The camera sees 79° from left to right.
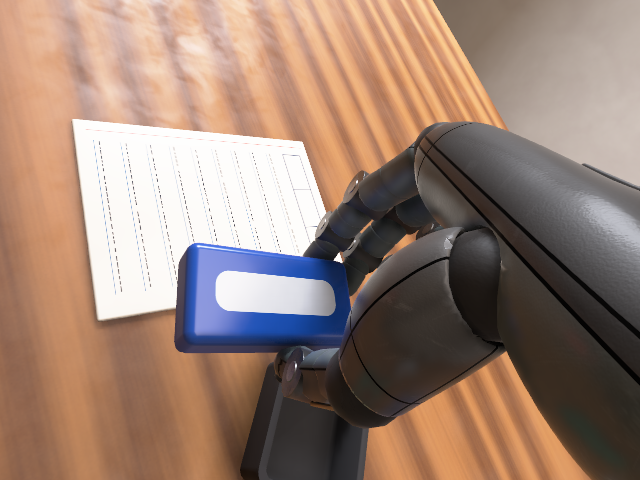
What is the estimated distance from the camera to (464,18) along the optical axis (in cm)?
232.2

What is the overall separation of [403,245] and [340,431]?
246mm

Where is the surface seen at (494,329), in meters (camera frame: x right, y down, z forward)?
(0.037, 0.019, 0.083)

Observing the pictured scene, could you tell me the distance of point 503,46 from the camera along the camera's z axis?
218.0cm

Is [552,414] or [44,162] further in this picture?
[44,162]

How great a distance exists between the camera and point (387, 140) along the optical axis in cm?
58.1

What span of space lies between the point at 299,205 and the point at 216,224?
0.101m

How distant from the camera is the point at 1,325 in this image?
255 mm

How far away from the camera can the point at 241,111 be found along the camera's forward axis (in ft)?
1.469

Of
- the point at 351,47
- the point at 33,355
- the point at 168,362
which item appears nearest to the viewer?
the point at 33,355

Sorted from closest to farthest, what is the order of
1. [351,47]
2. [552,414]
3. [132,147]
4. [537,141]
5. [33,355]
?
[552,414], [33,355], [132,147], [351,47], [537,141]

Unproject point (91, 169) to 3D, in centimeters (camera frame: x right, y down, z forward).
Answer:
(-19.1, -5.9, 32.4)

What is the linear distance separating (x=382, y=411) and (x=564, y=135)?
7.760 ft

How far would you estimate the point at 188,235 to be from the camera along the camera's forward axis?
345 millimetres

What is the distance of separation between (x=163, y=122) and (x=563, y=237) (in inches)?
15.40

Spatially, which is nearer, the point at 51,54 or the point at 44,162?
the point at 44,162

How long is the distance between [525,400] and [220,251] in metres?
0.492

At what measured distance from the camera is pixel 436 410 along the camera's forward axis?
41.7 centimetres

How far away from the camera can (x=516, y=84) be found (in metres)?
2.161

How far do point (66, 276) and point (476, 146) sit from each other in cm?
29.6

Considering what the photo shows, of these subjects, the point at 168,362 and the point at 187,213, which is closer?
the point at 168,362

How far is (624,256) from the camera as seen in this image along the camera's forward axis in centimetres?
6.1

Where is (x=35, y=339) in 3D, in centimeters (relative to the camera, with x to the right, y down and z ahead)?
(-19.1, 6.7, 26.1)
